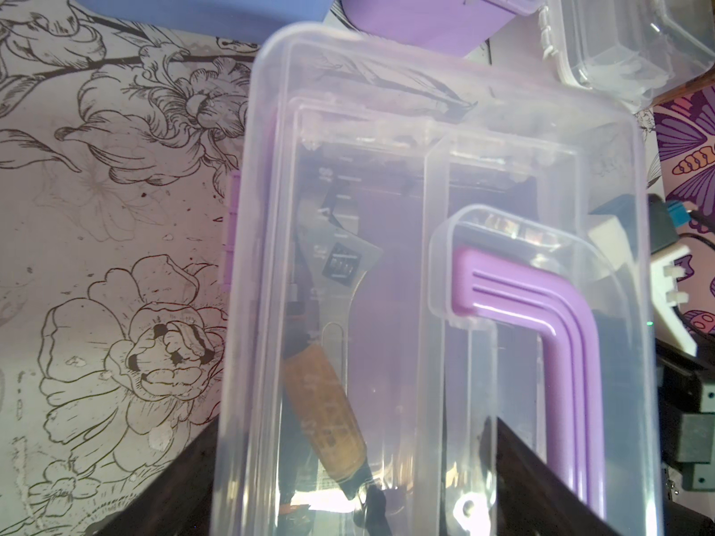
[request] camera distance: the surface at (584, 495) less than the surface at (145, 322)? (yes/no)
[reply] Yes
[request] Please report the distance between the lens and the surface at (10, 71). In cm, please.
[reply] 14.4 centimetres
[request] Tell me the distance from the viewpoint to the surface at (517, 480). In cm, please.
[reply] 7.8 centimetres
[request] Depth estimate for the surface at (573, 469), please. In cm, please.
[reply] 8.9 centimetres
